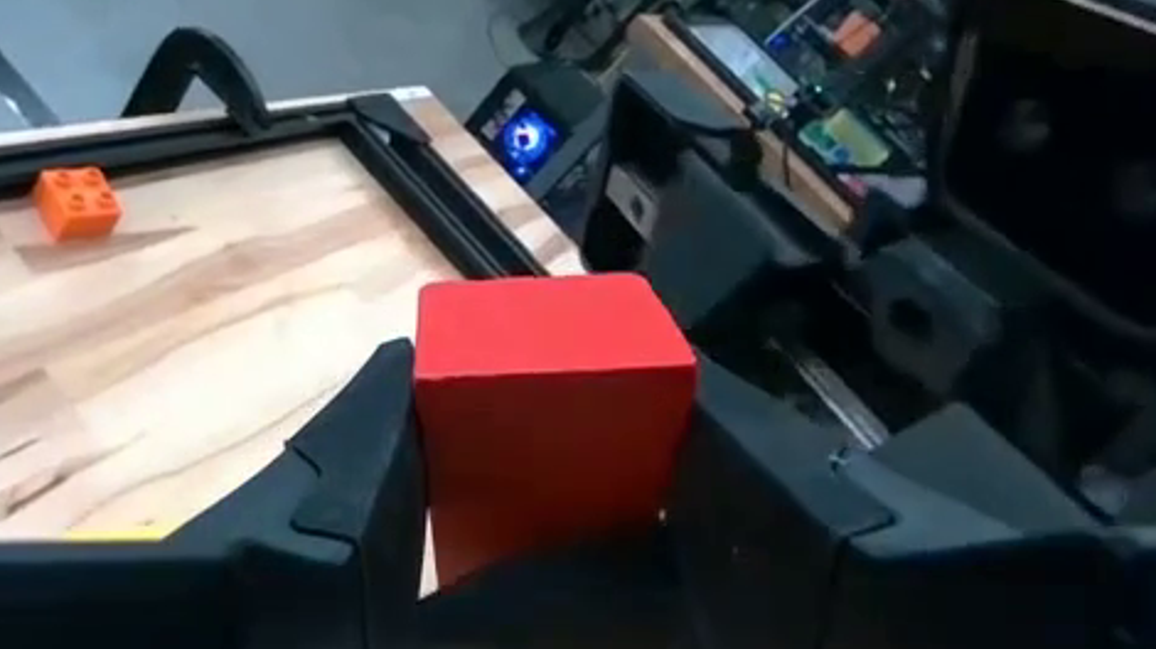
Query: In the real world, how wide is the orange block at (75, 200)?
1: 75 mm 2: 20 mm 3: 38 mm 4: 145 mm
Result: 3: 38 mm
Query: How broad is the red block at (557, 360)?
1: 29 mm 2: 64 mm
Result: 1: 29 mm
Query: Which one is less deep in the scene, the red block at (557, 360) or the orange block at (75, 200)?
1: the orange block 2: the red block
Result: 2: the red block
